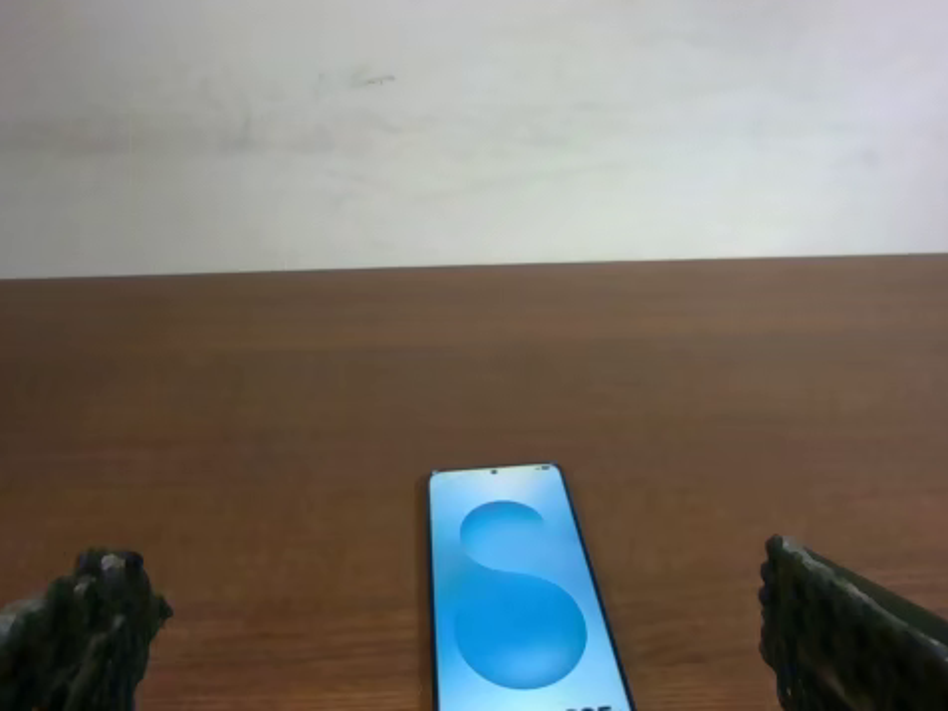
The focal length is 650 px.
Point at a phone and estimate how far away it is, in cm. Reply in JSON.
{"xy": [522, 638], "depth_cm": 27.1}
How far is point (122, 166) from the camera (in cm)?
55.6
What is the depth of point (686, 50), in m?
0.533
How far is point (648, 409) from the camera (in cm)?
42.0
